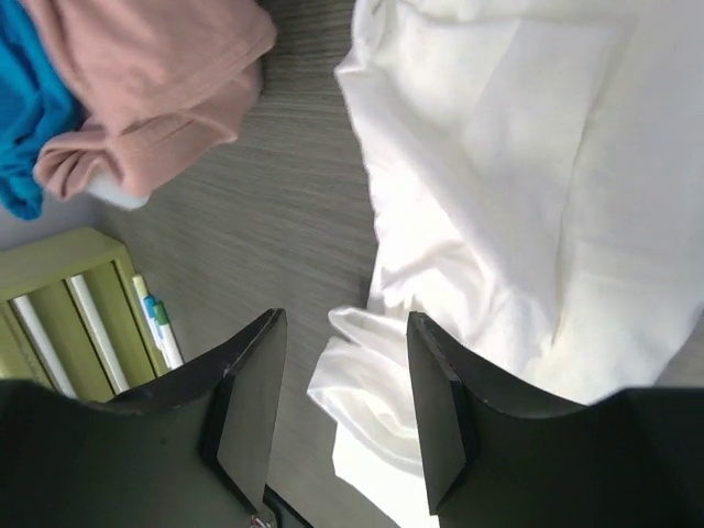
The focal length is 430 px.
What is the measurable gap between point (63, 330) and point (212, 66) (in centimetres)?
52.4

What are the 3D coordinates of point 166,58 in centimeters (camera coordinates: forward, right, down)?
(15.2, -6.6, -7.3)

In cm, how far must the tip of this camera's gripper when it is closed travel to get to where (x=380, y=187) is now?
8.4

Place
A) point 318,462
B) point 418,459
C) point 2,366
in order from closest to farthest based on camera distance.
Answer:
point 418,459
point 318,462
point 2,366

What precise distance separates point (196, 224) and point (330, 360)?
0.219 meters

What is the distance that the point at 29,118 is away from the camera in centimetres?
26.7

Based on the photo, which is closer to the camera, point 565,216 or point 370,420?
point 565,216

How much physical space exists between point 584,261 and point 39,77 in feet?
1.009

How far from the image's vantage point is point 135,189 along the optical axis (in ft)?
0.637

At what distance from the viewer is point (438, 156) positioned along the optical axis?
0.597ft

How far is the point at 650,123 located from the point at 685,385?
0.107m

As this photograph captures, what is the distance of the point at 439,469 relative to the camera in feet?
0.310

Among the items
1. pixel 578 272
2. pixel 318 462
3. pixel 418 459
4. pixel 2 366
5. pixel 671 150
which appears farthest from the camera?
pixel 2 366

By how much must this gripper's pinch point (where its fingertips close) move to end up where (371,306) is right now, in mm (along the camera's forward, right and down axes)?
(119, 14, 9)

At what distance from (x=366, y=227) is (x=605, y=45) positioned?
14.8 cm

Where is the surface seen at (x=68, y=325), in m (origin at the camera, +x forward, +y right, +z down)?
(0.551, -0.368, 0.079)

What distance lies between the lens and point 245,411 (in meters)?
0.093

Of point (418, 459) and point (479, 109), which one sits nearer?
point (479, 109)

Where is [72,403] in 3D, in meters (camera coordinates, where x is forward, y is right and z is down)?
(0.041, -0.027, 0.013)

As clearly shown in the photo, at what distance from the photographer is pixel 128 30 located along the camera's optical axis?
0.145 meters

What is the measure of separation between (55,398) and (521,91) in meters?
0.181

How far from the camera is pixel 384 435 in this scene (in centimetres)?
25.3

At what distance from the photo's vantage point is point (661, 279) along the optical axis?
162 millimetres

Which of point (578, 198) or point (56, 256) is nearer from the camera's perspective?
point (578, 198)

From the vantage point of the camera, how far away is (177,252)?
0.468 metres

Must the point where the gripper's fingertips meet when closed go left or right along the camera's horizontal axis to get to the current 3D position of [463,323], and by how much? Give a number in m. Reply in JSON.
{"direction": "right", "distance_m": 0.054}

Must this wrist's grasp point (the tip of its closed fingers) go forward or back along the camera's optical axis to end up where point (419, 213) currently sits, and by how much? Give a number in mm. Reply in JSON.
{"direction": "forward", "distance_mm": 55}
